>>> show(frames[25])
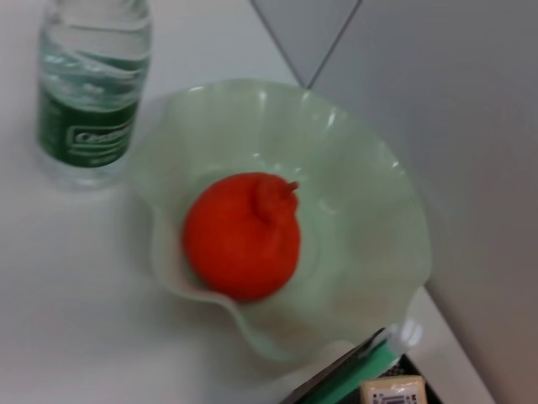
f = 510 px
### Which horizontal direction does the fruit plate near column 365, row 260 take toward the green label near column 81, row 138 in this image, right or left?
left

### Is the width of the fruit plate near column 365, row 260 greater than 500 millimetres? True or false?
false

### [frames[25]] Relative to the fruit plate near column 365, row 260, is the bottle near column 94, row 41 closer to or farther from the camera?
closer

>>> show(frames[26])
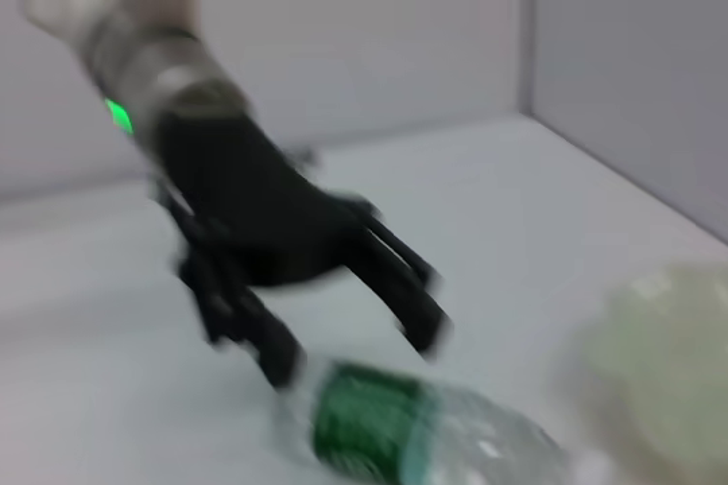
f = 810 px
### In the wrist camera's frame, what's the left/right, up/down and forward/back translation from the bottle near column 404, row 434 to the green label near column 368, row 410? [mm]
left: 18 millimetres, up: 11 millimetres, forward: 9 millimetres

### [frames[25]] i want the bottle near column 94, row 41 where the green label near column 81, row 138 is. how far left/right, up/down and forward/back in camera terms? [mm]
left: 24 millimetres, down: 43 millimetres, forward: 44 millimetres

